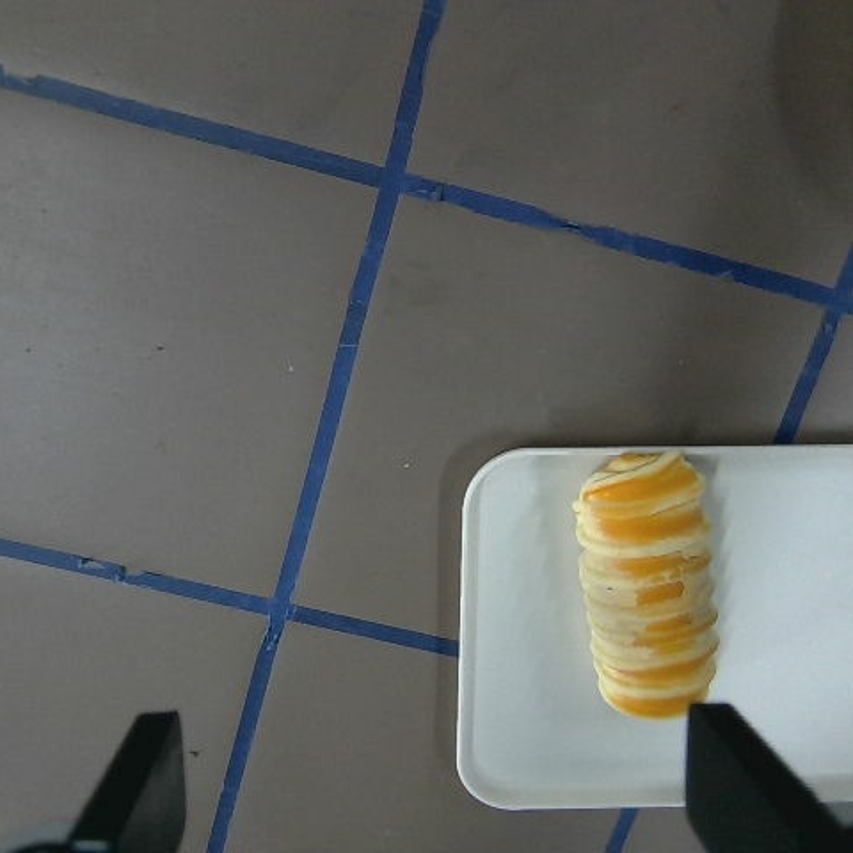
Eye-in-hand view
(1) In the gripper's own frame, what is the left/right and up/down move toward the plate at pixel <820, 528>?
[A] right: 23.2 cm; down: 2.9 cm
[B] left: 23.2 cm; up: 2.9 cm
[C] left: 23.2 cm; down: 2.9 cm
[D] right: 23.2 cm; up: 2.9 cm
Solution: [A] right: 23.2 cm; down: 2.9 cm
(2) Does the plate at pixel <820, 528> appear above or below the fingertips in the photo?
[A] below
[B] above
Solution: [B] above
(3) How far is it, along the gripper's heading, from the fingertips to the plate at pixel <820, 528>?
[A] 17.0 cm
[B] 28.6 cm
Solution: [B] 28.6 cm
